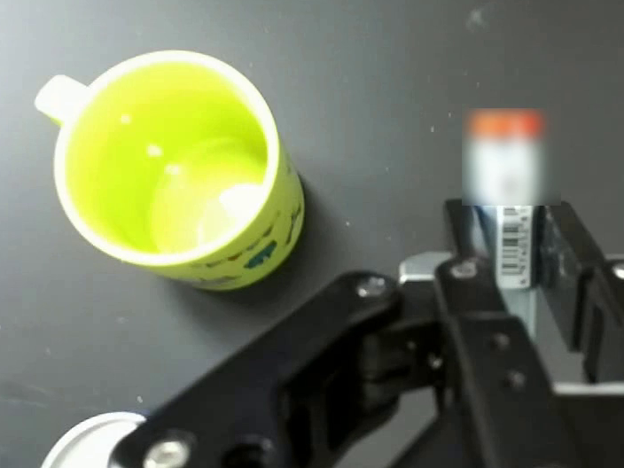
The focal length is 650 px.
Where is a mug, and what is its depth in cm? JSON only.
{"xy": [180, 192], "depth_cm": 33.6}
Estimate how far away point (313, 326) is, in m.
0.109
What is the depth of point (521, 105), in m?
0.363
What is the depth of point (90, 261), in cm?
33.5
